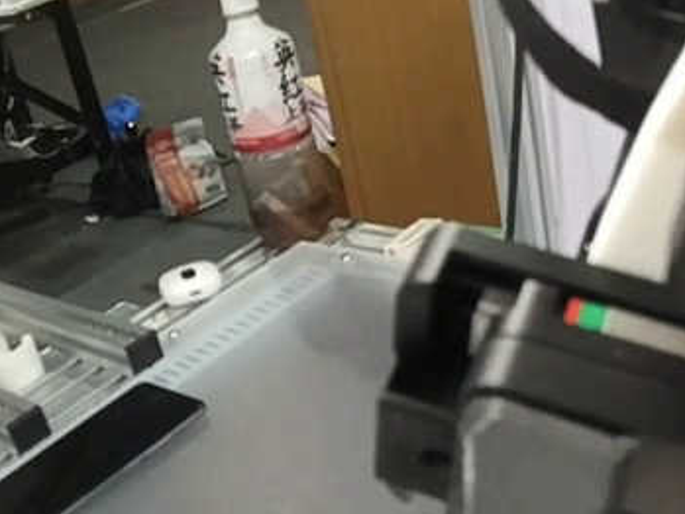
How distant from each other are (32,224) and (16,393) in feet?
9.238

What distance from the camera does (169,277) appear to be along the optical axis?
0.832 meters

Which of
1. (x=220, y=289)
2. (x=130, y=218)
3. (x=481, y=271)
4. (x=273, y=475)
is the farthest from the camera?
(x=130, y=218)

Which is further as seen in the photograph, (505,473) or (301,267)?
(301,267)

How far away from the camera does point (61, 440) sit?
65.3cm

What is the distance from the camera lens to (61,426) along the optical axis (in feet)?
2.214

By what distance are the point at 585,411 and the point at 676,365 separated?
0.012 meters

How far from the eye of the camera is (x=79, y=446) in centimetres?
64.0

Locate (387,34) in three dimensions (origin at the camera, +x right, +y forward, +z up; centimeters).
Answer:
(7.1, 157.3, 35.2)

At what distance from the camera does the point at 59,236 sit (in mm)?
3249

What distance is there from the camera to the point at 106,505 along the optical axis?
1.921ft

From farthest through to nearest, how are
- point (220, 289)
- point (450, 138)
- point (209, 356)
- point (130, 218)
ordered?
point (130, 218)
point (450, 138)
point (220, 289)
point (209, 356)

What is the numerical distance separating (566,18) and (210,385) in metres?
0.344

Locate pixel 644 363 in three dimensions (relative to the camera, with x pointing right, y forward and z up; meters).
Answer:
(0.033, 0.106, -0.011)

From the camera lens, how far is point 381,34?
1.579m

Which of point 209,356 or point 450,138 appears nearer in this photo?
point 209,356

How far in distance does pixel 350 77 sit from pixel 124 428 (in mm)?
1106

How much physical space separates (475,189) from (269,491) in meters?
1.113

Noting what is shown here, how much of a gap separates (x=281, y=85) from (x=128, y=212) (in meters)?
2.534

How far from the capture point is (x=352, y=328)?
709 millimetres

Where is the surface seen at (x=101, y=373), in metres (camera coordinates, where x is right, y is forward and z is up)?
(-0.180, 0.730, -0.086)

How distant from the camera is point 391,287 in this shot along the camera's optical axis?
29.53 inches

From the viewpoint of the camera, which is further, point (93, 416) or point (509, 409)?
point (93, 416)
